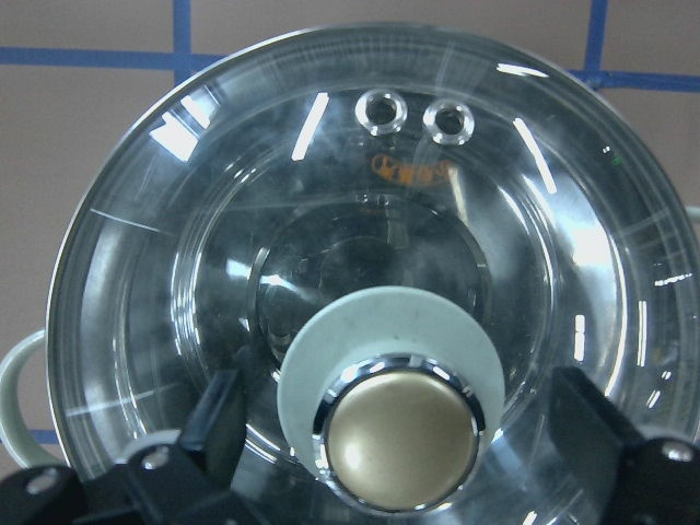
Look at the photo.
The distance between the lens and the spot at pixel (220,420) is 121 millimeters.
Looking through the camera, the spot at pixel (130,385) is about 194 millimeters away.
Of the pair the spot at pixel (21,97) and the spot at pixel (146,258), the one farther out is the spot at pixel (21,97).
